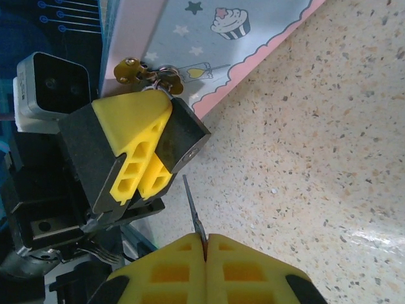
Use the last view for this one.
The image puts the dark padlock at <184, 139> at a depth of 131 mm.
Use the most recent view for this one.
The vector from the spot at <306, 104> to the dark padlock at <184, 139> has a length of 74 mm.
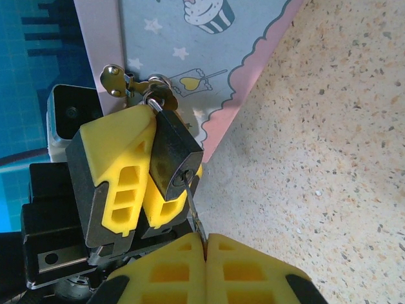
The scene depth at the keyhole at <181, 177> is 110 mm.
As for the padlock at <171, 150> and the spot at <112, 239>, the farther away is the spot at <112, 239>.
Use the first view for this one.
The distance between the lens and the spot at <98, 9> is 708 mm.
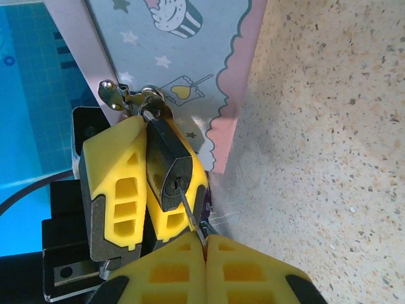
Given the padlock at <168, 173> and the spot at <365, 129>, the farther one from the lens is the spot at <365, 129>.
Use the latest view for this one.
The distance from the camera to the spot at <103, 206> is 109 mm.
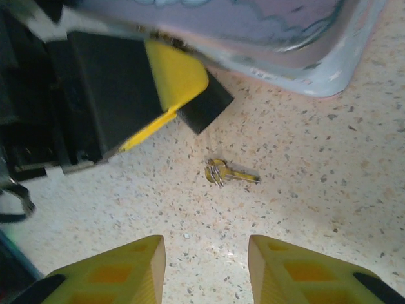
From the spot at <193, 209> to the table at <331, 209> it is 92 mm.
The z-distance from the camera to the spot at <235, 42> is 91 mm.
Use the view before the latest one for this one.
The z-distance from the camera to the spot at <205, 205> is 576 mm.
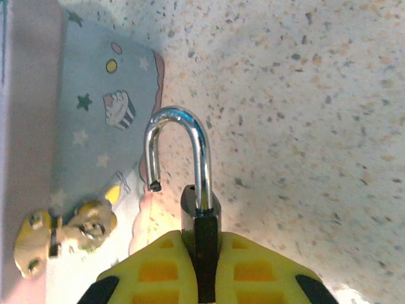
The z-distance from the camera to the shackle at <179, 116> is 77 mm.
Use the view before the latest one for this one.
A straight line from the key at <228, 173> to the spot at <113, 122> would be 84 mm long.
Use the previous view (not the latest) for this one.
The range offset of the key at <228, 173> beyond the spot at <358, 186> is 42 mm.
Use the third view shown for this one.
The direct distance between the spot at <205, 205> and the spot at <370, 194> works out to 462 mm.
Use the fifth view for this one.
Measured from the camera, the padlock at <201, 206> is 77 mm away.
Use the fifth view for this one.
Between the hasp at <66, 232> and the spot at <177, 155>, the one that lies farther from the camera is the spot at <177, 155>.
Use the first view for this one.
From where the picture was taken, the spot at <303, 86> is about 146 mm away.
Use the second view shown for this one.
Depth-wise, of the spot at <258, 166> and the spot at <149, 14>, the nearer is the spot at <149, 14>.
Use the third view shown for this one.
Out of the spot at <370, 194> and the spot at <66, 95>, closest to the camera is the spot at <370, 194>.
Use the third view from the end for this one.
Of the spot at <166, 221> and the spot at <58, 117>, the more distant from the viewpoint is the spot at <58, 117>.
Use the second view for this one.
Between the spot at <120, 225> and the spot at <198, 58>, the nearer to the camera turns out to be the spot at <198, 58>.
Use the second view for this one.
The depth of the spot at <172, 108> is 126 mm.
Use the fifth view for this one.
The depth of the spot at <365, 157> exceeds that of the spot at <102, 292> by 36 mm.
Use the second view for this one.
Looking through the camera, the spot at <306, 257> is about 182 mm away.
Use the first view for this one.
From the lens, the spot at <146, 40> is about 117 mm away.
